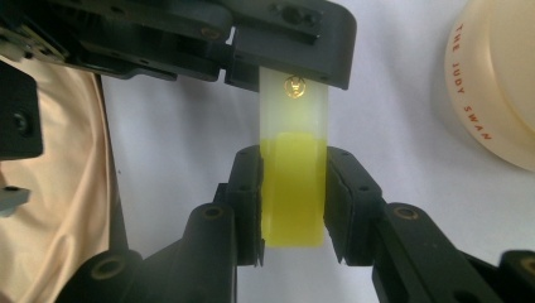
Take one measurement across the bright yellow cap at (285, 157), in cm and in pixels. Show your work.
Physical size ≈ 2.0 cm
Endpoints: (261, 157), (326, 157)
Apparent size = 326 - 261 = 65 px
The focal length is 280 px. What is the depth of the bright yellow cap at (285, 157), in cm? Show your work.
Distance = focal length · physical size / apparent size = 280 · 2.0 / 65 = 8.6 cm
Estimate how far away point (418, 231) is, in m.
0.062
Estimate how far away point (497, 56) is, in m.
0.097
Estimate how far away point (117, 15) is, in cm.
6.7
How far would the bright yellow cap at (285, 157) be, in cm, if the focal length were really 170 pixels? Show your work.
Distance = focal length · physical size / apparent size = 170 · 2.0 / 65 = 5.2 cm
